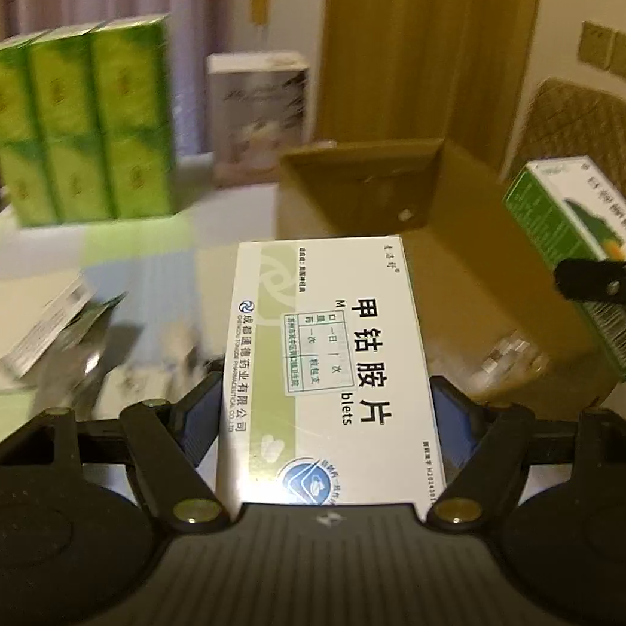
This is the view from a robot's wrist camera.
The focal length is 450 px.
How wide is the white carton at (260, 116) from the gripper's point of view?
[a] 285 mm [b] 68 mm [c] 140 mm [d] 34 mm
Answer: c
Could you tell me how far apart the open cardboard box at (487, 265) and the white carton at (260, 116) really are?
[a] 45 mm [b] 90 mm [c] 180 mm [d] 361 mm
Answer: d
